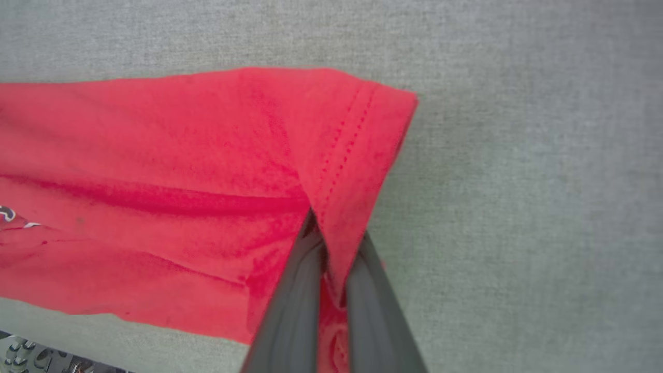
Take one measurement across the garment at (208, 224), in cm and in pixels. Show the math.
Real size ≈ 14.6 cm
Opposite edges: (208, 73), (208, 334)
Size in the image = 334 - 73 = 261 px
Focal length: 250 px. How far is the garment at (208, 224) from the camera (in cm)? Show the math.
Distance = focal length * real size / size in the image = 250 * 14.6 / 261 = 14.0 cm
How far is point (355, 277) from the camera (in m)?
0.07
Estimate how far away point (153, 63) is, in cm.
13.3
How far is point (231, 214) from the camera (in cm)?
13.6
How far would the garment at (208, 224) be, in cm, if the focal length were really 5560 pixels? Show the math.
Distance = focal length * real size / size in the image = 5560 * 14.6 / 261 = 311.0 cm
